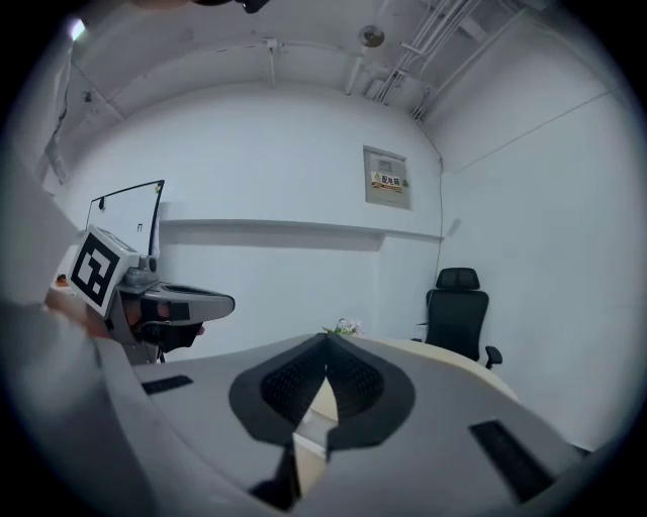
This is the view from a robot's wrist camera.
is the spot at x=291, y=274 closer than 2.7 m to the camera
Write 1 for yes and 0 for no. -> 1
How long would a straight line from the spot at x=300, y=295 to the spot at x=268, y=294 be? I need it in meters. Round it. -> Looks like 0.24 m.
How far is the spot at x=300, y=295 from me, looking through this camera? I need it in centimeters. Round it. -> Roughly 111 cm from the viewpoint.
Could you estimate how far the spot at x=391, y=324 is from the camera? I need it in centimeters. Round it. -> I'd estimate 115 cm.
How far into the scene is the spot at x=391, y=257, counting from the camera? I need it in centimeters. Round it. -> Its depth is about 116 cm.
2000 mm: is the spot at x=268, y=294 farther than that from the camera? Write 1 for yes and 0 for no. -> 0
